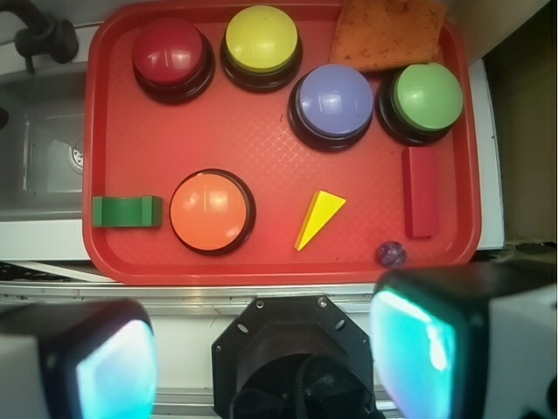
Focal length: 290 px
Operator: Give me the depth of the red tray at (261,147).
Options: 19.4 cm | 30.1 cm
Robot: 30.1 cm
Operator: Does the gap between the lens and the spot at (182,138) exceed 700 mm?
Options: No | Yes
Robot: No
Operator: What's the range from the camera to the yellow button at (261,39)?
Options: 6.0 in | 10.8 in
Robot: 10.8 in
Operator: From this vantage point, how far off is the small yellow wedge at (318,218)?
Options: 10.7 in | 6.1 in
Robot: 10.7 in
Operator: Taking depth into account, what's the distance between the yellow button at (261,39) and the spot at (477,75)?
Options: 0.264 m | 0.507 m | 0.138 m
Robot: 0.264 m
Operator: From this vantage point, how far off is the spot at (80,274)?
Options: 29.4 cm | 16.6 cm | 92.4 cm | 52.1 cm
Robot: 29.4 cm
